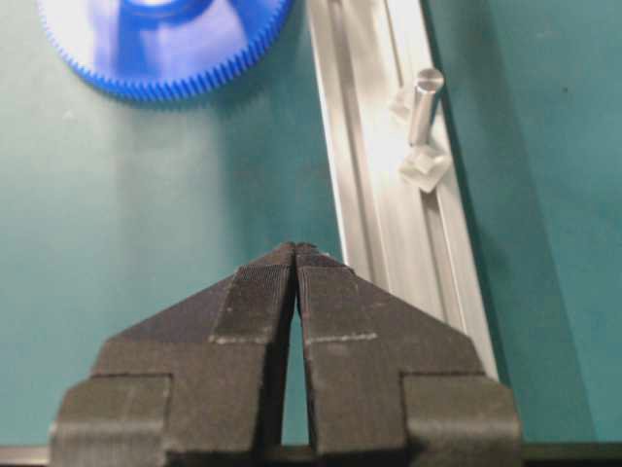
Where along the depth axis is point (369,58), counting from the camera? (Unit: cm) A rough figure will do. The depth is 34 centimeters.
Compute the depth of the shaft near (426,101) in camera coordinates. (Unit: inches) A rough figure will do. 10 inches, roughly.
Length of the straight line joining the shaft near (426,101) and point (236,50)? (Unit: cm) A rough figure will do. It's about 13 centimeters.
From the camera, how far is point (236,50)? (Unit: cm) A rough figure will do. Roughly 35 centimeters from the viewpoint.
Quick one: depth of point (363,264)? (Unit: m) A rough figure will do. The depth is 0.30 meters.
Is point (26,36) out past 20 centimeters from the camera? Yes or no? Yes.
